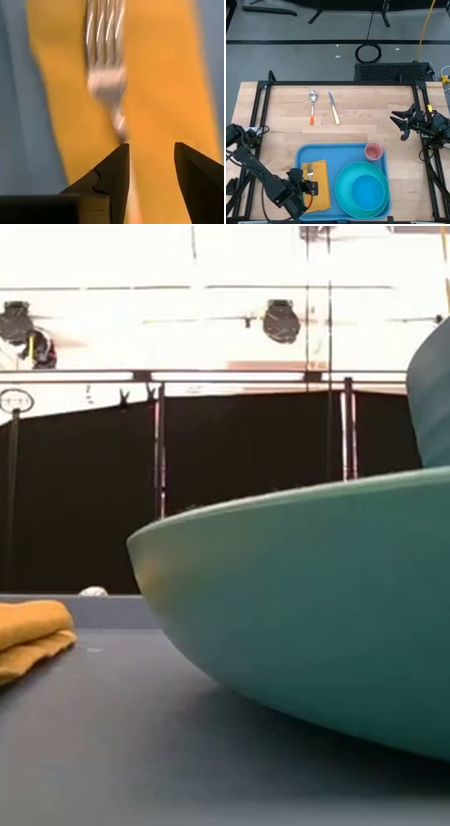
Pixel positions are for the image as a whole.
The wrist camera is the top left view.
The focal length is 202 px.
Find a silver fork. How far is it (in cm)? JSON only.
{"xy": [105, 59], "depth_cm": 13.6}
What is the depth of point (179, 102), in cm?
16.4
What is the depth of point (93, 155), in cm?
13.4
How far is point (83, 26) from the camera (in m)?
0.13
